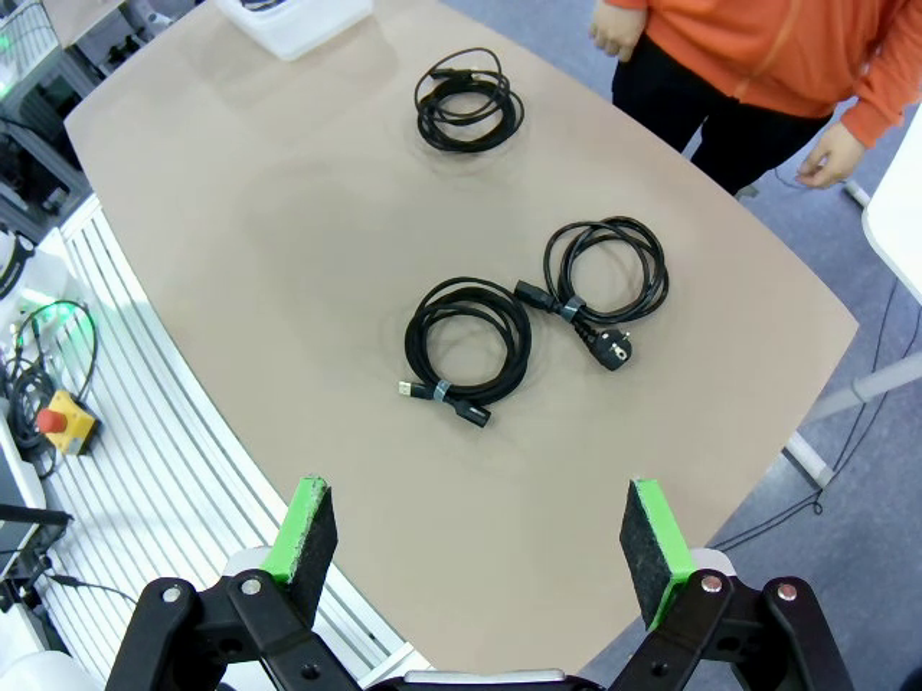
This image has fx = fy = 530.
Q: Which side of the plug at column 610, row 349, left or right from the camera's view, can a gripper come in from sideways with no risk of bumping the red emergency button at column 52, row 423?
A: right
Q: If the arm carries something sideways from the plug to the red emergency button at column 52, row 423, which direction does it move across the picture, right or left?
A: left
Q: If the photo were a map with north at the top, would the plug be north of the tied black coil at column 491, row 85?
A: no
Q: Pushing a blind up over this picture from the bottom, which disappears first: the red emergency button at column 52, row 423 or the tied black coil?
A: the red emergency button
